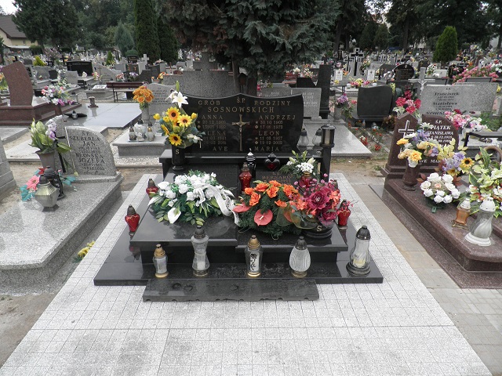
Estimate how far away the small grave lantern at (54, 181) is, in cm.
333.0
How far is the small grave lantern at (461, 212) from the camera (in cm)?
287.5
